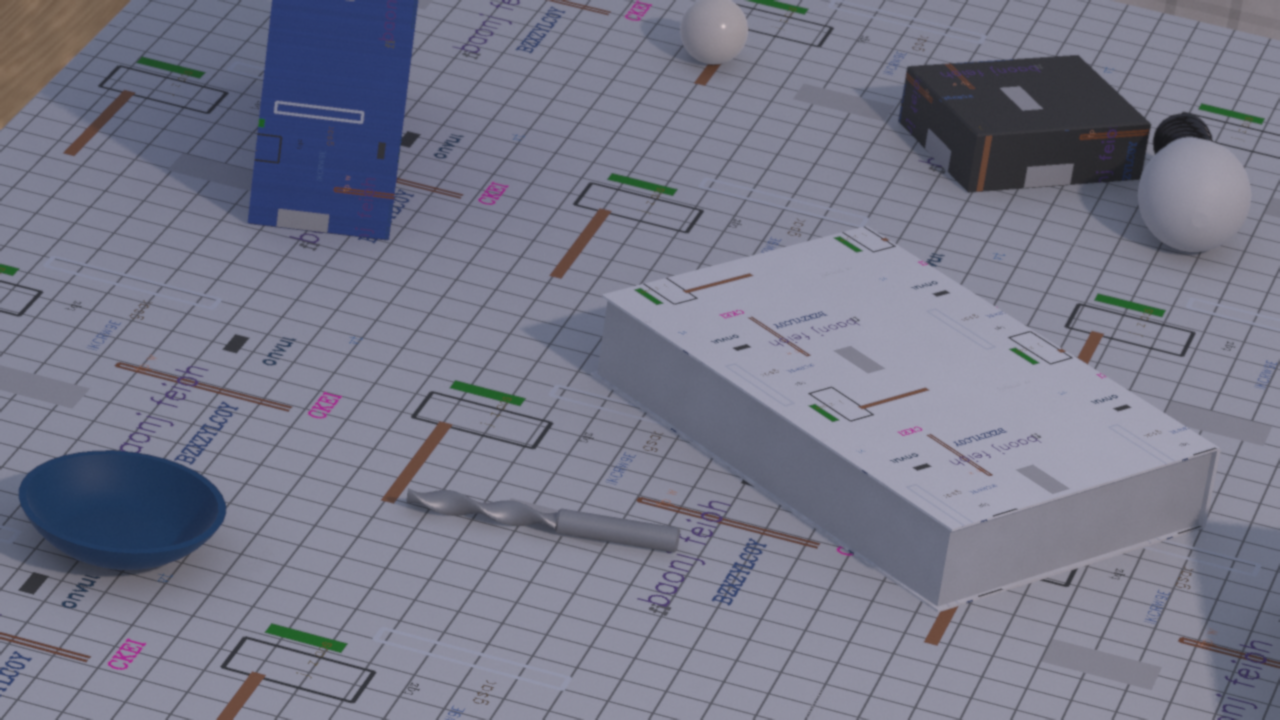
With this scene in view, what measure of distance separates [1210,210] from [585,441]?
335mm

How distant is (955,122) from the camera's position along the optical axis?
2530 millimetres

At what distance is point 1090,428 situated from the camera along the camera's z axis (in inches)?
89.39

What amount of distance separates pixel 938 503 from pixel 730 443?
0.360ft

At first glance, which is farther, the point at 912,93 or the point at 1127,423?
the point at 912,93

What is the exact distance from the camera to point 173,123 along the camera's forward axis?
8.158 ft

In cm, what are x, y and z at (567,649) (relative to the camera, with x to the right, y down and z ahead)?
(-2.6, 10.5, 214.2)

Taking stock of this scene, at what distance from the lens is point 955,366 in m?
2.302

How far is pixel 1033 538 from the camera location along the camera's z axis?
222.3 cm

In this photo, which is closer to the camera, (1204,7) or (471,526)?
(471,526)

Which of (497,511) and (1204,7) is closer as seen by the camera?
(497,511)

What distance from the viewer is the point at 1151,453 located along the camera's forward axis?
7.411 ft

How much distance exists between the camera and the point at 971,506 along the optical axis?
2.202 m

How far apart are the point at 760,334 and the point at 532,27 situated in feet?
1.169

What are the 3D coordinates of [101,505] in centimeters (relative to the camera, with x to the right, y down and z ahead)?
(-19.8, 5.4, 218.2)

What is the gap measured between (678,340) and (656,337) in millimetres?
12

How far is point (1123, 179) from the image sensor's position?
8.386 feet
